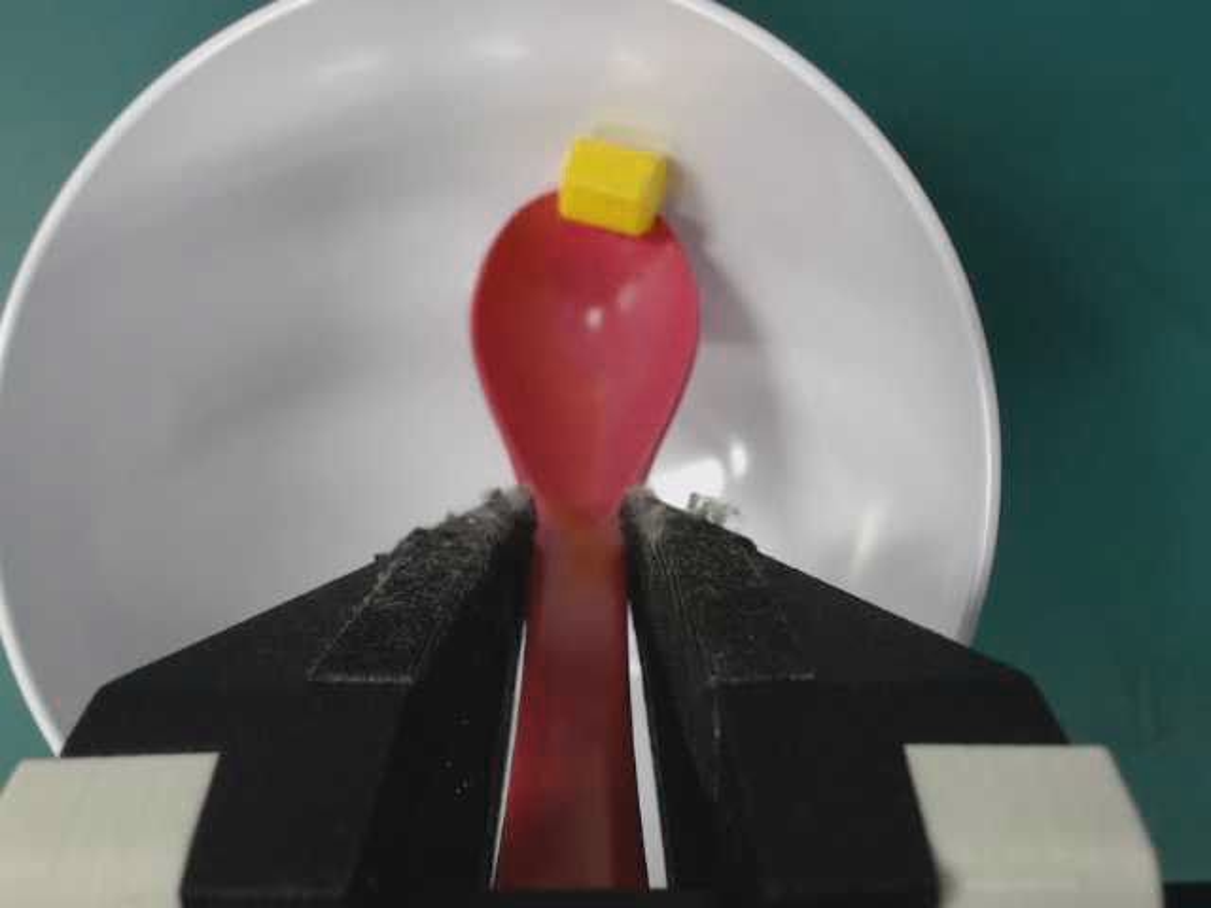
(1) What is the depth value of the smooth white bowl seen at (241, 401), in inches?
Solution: 8.9
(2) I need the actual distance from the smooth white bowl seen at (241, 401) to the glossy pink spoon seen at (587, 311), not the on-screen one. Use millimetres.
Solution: 71
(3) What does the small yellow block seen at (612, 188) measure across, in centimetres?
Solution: 1.6
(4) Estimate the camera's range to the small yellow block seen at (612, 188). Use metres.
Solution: 0.197
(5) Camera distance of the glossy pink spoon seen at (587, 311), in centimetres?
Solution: 20.0
